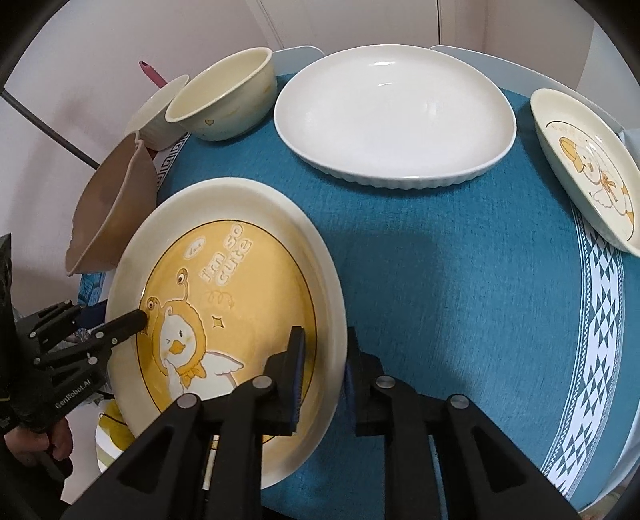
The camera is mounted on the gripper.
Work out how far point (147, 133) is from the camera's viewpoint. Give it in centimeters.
Close to 22 cm.
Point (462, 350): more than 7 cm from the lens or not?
yes
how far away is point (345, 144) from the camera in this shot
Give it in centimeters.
Maybe 17 cm.
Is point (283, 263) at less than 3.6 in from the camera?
no
